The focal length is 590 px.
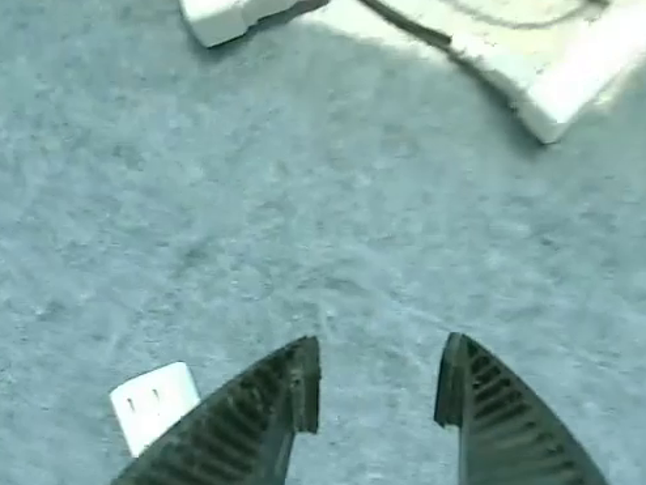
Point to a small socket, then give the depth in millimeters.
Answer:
(152, 405), 256 millimeters

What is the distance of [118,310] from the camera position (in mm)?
275

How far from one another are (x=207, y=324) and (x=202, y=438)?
6.91 inches

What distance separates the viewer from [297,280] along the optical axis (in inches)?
10.36

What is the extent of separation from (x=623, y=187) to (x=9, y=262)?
0.273 meters

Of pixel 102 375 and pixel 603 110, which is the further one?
pixel 102 375

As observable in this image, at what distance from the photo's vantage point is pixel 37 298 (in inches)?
10.97

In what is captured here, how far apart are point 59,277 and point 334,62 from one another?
156mm

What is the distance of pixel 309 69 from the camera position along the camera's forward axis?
0.831ft

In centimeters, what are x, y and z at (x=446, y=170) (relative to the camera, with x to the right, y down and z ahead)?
(5.3, -3.1, 25.1)

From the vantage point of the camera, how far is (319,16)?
251mm

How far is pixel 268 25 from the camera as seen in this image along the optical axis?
25.4 cm

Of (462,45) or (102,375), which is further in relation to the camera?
(102,375)

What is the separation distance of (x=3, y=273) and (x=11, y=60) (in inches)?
3.72

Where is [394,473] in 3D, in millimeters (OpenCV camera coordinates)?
(32, 105, 266)

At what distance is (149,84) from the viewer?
0.262 metres

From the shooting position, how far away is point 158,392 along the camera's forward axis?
0.255m
